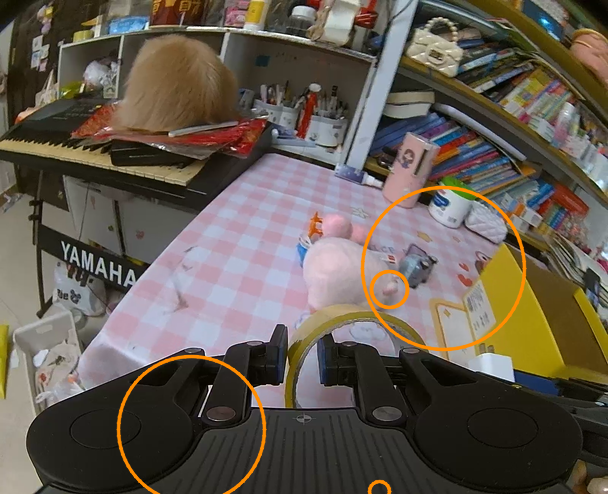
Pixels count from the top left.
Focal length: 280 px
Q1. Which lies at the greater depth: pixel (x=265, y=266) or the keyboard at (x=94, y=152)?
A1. The keyboard at (x=94, y=152)

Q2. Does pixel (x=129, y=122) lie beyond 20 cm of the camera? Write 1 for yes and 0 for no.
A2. 1

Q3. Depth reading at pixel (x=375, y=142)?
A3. 67.9 cm

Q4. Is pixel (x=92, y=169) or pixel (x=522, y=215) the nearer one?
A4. Pixel (x=92, y=169)

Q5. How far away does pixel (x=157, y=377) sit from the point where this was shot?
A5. 7.5 cm

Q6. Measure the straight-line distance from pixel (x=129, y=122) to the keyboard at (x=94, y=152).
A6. 11.1 cm

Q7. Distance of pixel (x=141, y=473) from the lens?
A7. 3.6 cm

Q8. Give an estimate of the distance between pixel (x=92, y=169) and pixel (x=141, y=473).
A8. 59.8 cm

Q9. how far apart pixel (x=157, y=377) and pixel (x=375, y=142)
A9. 73.3 cm

